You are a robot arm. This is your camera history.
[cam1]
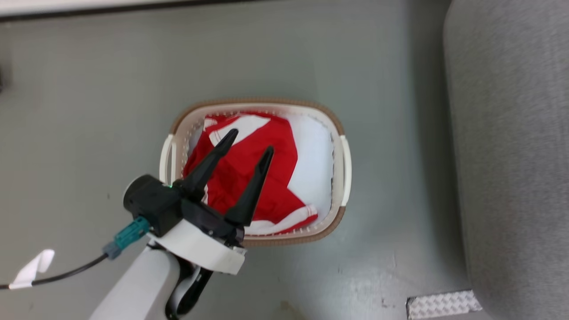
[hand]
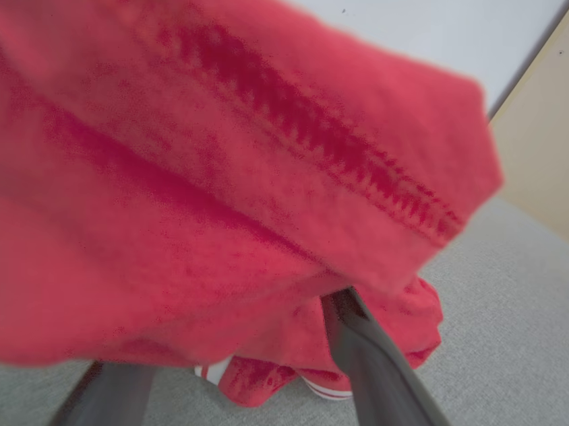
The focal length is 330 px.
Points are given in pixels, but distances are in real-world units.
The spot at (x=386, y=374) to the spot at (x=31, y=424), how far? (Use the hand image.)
127 millimetres.
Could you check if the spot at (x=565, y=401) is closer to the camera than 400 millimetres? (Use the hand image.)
Yes.
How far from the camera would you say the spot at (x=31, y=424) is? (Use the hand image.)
101 millimetres.
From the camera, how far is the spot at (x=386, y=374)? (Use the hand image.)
65 millimetres.
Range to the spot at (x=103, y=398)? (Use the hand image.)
57 millimetres.
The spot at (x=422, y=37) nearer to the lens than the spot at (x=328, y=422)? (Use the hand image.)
No.
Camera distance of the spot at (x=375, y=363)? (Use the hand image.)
68 millimetres.
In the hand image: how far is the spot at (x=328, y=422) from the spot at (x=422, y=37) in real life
590 millimetres.
